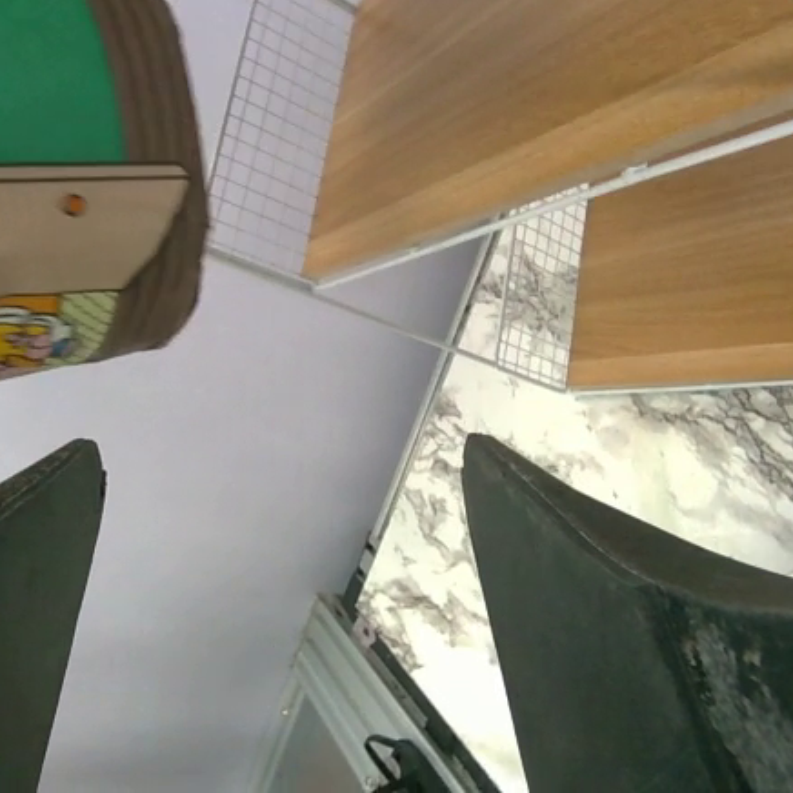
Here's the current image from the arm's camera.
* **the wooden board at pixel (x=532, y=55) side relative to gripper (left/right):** right
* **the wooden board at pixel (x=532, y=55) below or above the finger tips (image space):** above
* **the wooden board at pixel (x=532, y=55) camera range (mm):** 289
